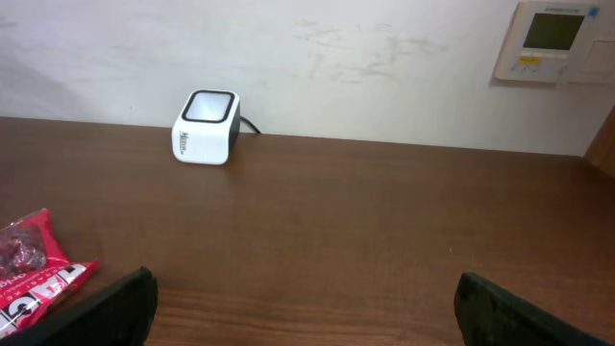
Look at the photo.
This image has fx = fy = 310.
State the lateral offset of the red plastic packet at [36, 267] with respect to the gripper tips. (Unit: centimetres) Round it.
24 centimetres left, roughly.
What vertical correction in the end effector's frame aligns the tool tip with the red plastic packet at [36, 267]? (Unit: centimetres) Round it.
Move the gripper 12 centimetres down.
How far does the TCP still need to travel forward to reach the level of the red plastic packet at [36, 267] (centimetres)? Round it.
Looks like 14 centimetres.
